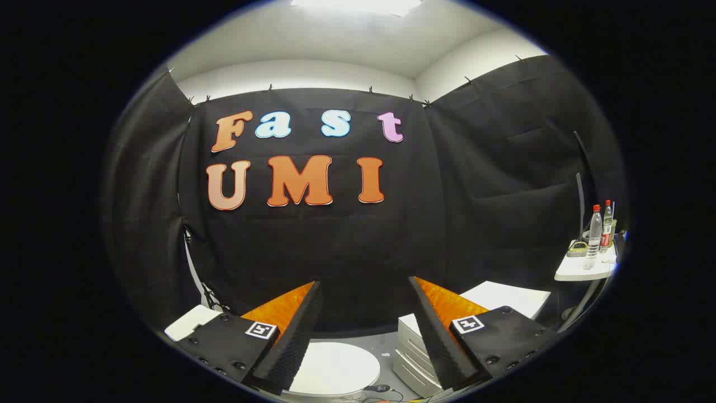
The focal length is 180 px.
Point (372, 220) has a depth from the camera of 116.0 cm.
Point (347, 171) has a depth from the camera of 113.0 cm.
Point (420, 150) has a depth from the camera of 129.0 cm.
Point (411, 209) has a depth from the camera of 123.3 cm.
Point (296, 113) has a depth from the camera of 106.5 cm.
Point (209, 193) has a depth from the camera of 90.5 cm.
